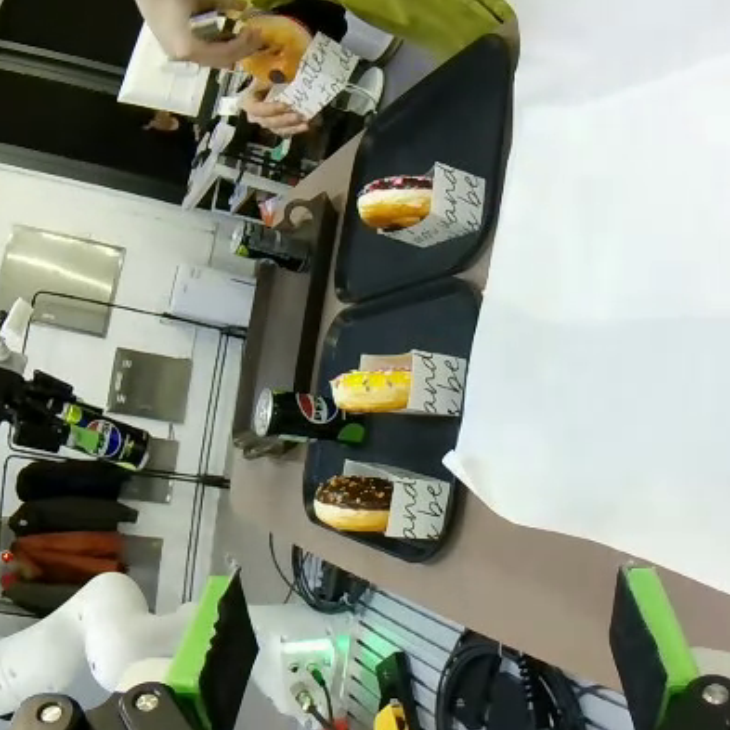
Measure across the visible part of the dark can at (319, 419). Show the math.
Actual size ≈ 11.9 cm
Edges: (255, 411), (363, 426)
Size in pixels = √((363 − 255)² + (426 − 411)²) = 109 px
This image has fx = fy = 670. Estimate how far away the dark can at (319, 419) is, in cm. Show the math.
Depth = focal length × actual size / size in pixels = 670 × 11.9 / 109 = 73.1 cm
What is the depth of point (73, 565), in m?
3.310
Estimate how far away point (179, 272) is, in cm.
360.8
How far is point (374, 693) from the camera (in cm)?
90.3
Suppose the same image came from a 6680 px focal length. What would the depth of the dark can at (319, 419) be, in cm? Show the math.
Depth = focal length × actual size / size in pixels = 6680 × 11.9 / 109 = 729.3 cm
